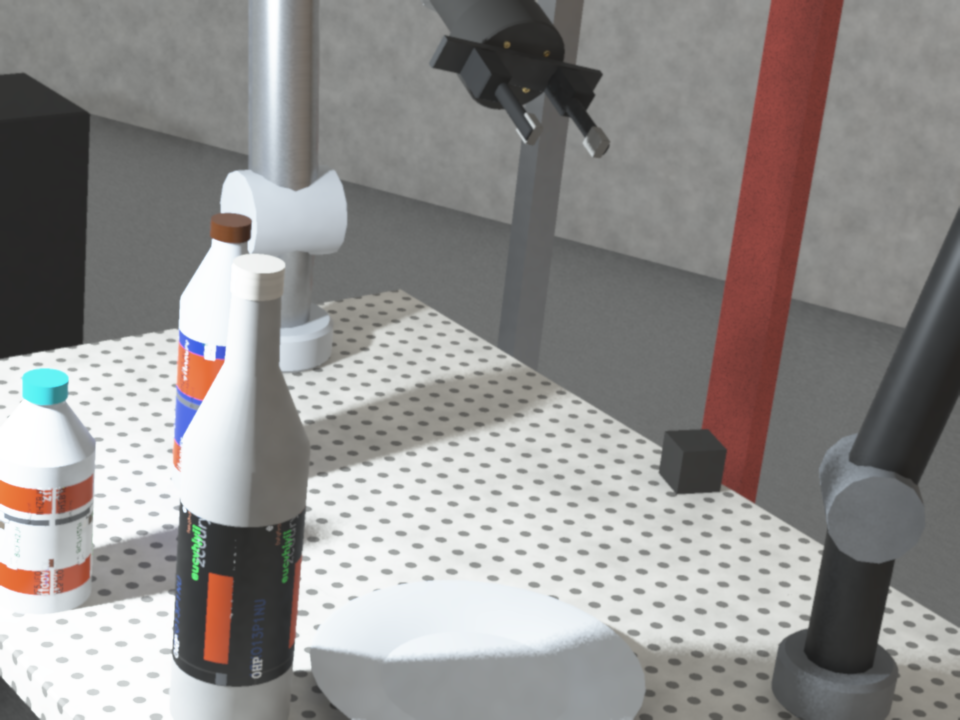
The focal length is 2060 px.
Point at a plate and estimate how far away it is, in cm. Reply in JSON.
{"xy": [473, 657], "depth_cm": 138.0}
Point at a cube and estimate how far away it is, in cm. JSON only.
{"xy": [692, 461], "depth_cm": 163.8}
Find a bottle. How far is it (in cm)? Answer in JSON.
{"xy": [46, 500], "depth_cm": 134.6}
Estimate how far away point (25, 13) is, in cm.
544.0
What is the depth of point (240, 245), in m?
1.500
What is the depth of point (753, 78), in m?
4.600
